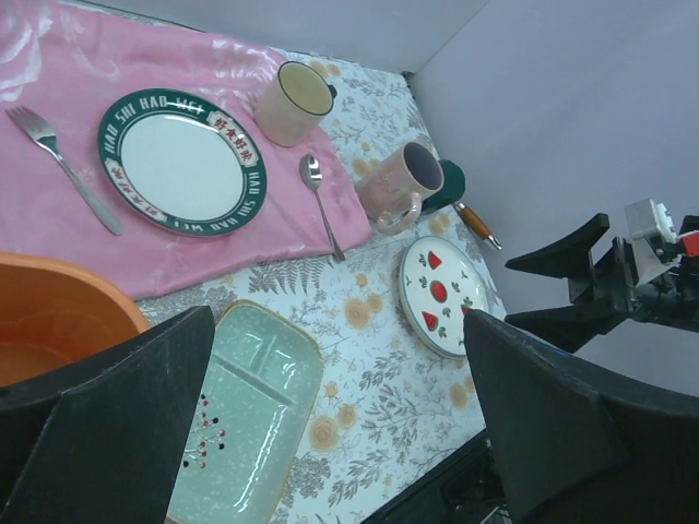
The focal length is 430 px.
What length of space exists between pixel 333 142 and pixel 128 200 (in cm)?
36.7

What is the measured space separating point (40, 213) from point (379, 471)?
0.48 metres

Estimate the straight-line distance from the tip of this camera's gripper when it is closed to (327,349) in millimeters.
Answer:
417

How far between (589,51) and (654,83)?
11.9 centimetres

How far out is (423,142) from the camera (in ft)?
2.89

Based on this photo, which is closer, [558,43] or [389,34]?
[558,43]

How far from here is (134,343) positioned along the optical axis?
0.349 feet

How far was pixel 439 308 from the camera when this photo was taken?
2.283ft

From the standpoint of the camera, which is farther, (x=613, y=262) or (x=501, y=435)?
(x=613, y=262)

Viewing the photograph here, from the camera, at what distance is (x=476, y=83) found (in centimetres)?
86.7

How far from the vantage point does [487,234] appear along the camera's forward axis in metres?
0.85

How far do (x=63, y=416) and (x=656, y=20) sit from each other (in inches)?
34.55

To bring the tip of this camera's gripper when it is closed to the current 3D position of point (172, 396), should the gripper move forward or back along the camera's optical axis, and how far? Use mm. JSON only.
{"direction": "back", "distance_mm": 35}

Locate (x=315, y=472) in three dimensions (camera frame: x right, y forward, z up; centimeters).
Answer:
(-2.9, 48.4, -23.4)

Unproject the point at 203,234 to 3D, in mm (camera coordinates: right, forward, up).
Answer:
(-156, 488, 36)

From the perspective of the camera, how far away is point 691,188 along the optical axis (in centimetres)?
63.9

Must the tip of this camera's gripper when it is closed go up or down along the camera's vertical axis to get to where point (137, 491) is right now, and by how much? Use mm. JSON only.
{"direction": "down", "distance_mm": 33}

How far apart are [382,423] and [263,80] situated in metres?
0.52

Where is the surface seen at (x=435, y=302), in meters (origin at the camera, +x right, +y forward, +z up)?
(0.152, 0.693, -0.060)

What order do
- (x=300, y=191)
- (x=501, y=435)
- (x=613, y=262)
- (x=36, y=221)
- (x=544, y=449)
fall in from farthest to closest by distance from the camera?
(x=300, y=191)
(x=613, y=262)
(x=36, y=221)
(x=501, y=435)
(x=544, y=449)

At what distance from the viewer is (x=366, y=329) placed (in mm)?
608

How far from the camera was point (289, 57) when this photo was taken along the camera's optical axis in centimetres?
73.6

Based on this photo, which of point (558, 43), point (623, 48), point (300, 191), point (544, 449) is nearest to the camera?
point (544, 449)

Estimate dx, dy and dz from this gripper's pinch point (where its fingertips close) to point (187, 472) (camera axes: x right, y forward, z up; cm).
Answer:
(-13.6, 23.0, -16.6)

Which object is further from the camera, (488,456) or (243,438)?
(488,456)

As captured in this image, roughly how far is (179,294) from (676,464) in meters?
0.47

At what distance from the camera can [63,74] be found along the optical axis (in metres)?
0.47
